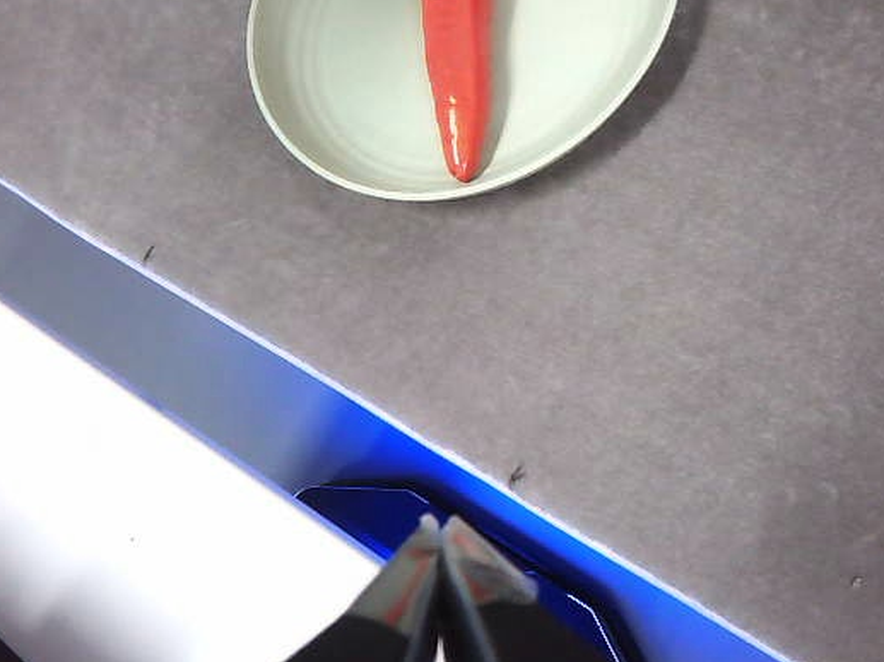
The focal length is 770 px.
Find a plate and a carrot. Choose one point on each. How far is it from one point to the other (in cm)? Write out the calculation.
Plate: at (339, 81), depth ≈ 37.8 cm
Carrot: at (465, 127), depth ≈ 33.4 cm
Gap across the image ≈ 7.1 cm
Depth gap = 37.8 - 33.4 = 4.4 cm
Straight-line distance = sqrt(gap across the image^2 + depth gap^2) = sqrt(7.1^2 + 4.4^2) = 8.4 cm
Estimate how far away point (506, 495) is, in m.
0.330
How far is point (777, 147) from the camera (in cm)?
31.4
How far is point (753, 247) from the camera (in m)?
0.308
